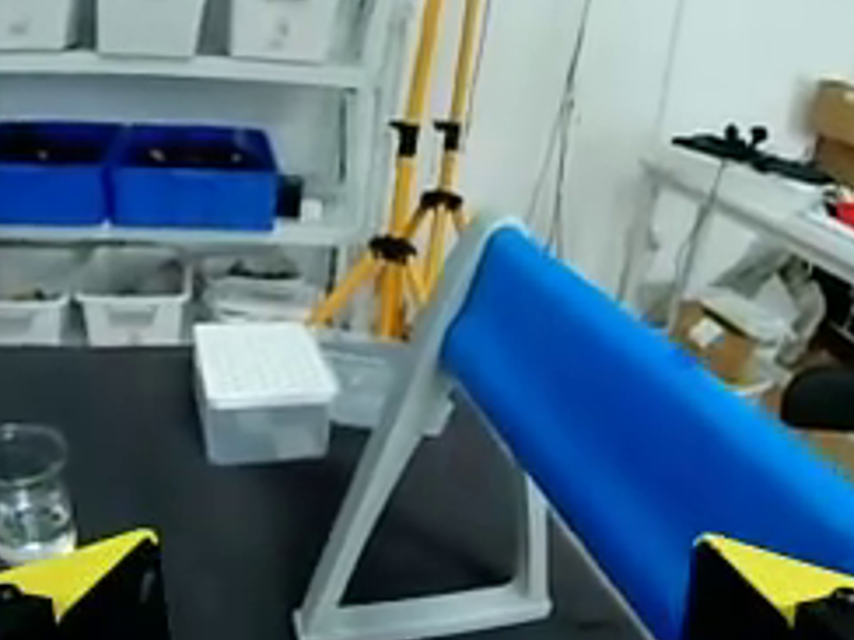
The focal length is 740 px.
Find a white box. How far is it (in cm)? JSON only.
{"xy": [267, 386], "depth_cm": 57.1}
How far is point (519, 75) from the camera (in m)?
2.503
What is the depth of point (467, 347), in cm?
32.7
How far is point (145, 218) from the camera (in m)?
1.692
